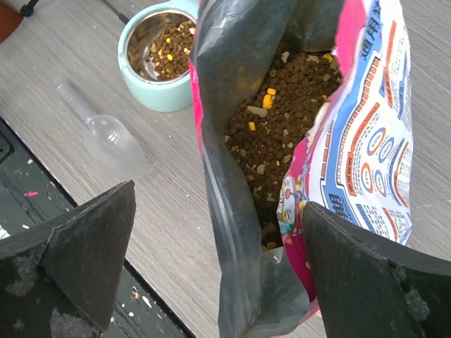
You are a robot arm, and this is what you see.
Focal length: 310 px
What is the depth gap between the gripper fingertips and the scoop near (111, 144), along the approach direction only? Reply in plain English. 24.7 cm from the fingertips.
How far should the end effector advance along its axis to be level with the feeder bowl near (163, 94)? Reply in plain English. Around 28.0 cm forward.
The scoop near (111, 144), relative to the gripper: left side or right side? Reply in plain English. Looks like left.
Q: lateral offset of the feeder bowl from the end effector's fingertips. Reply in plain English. About 8.0 cm to the left, I think.
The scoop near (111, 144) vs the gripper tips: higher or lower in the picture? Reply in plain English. The scoop near (111, 144) is higher in the picture.
